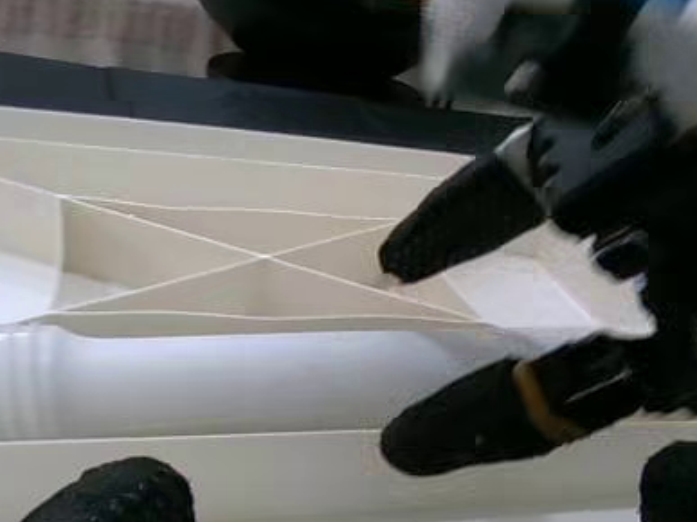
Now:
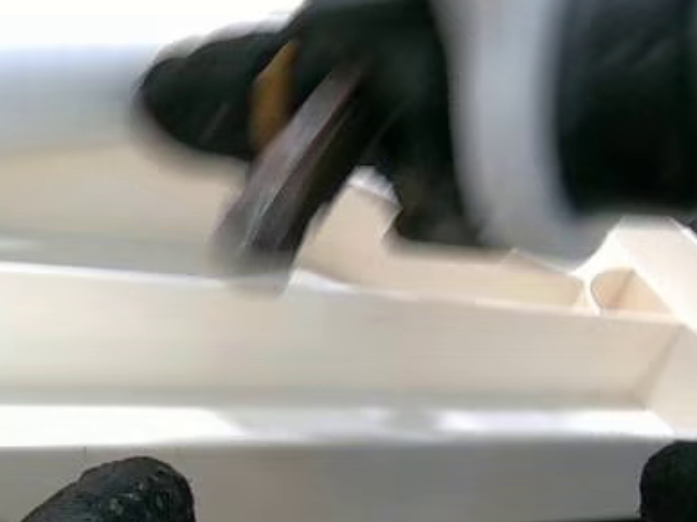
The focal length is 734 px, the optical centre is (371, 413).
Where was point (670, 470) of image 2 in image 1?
on the gripper
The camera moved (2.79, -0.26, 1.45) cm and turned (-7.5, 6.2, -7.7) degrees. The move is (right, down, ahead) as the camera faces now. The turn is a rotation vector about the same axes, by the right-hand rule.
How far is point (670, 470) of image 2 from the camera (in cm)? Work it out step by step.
Same point in image 1: it moves with the camera, so can't triangulate
Depth by eye ≈ 9.4 cm
